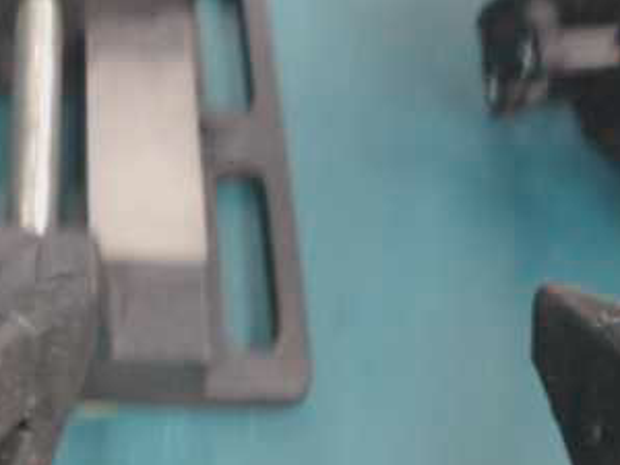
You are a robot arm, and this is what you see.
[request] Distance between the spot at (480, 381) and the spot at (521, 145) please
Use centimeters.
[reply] Looks like 9.9 centimetres.
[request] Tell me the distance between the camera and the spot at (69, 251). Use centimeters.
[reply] Roughly 32.3 centimetres from the viewpoint.
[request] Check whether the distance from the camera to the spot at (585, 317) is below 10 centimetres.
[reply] no
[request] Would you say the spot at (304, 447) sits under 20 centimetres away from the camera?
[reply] no
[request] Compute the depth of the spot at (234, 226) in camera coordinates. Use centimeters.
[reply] The depth is 40.4 centimetres.
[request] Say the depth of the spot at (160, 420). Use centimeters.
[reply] 35.7 centimetres, roughly.
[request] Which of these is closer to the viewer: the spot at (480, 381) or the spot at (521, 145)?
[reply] The spot at (480, 381).
